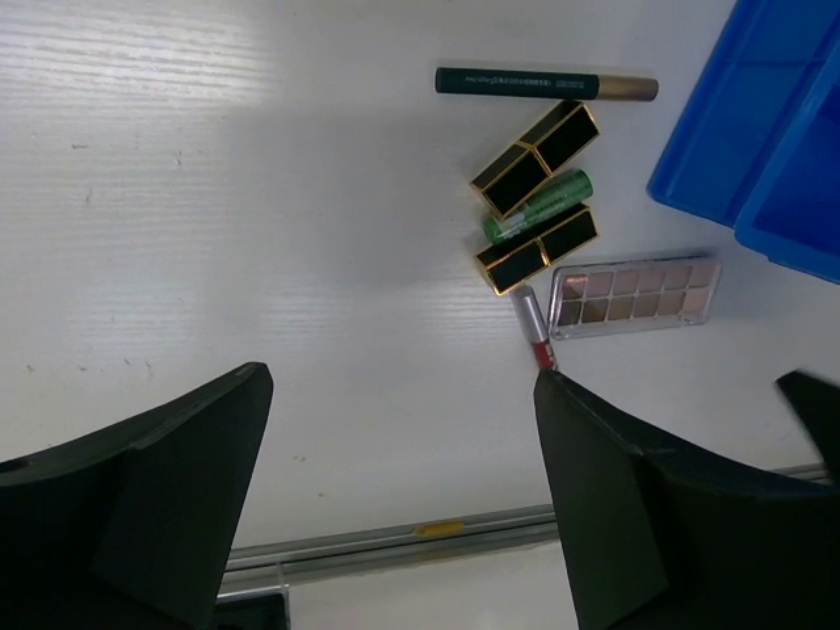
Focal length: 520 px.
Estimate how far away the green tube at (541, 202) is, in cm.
30.7
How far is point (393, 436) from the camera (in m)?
0.379
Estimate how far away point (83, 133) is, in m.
0.251
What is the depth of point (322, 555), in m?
0.420
